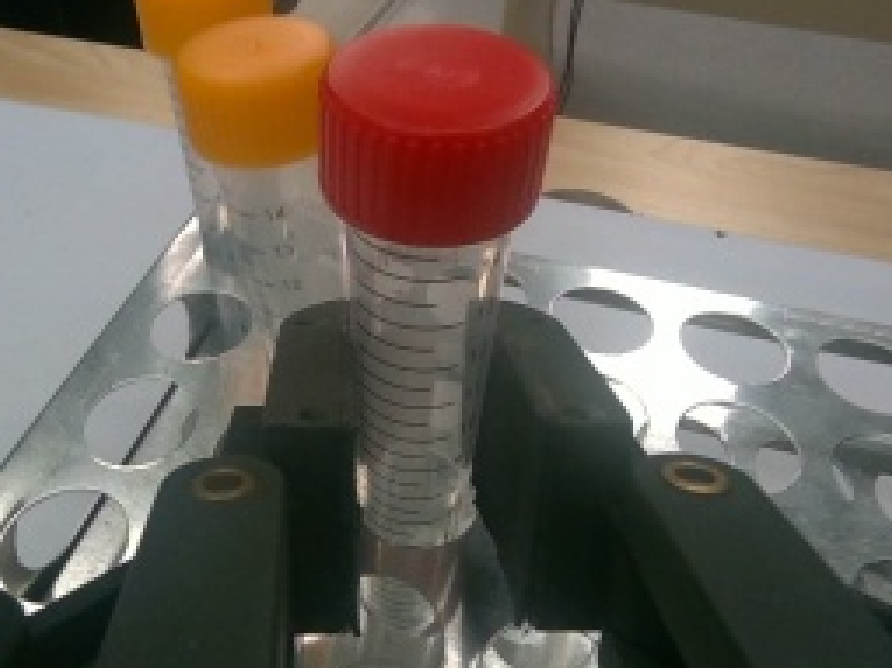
[request] Is a finger opening of 4 cm too small for the red cap near (435, 92)?
A) Yes
B) No
[reply] B
[request] In the picture, would the foremost orange-capped tube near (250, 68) be moved right or left to get to the red cap near (435, 92)?
A) right
B) left
[reply] A
[request] Looking at the foremost orange-capped tube, would the red cap near (435, 92) have to come closer to the camera or go farther from it to end up there?
A) farther
B) closer
[reply] A
